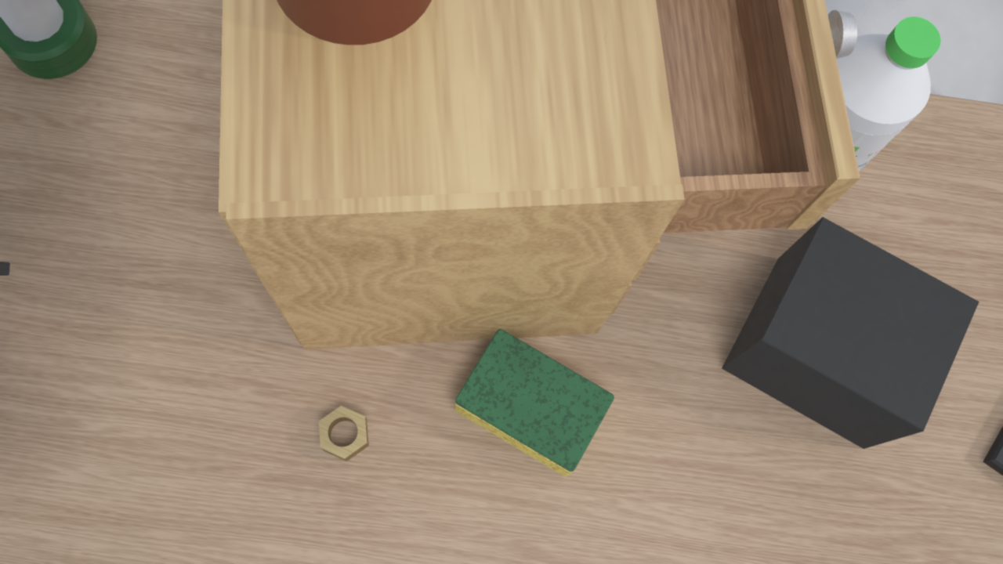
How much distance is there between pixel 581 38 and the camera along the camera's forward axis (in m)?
0.47

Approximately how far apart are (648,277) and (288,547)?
32.6 centimetres

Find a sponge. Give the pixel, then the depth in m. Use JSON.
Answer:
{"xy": [534, 403], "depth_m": 0.643}

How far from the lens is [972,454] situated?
0.69 metres

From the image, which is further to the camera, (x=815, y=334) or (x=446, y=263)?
(x=815, y=334)

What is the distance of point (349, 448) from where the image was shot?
647 mm

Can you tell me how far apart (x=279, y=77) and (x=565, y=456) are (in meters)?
0.32

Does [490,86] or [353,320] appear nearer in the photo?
[490,86]

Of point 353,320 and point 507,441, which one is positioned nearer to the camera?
point 353,320

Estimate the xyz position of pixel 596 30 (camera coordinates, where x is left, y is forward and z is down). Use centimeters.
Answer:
(-4.8, 47.4, -12.7)

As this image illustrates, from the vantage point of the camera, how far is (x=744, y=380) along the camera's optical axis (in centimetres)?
69.3

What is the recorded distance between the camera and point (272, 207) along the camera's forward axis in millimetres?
435

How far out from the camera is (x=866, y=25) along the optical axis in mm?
1637

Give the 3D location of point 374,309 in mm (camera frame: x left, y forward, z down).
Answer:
(80, 593, 17)

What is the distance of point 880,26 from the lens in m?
1.64

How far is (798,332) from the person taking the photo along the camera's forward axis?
61.4cm

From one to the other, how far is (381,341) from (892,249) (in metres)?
0.40

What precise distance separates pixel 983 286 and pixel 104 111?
699 mm

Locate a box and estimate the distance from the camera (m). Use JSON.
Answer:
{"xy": [852, 337], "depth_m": 0.615}
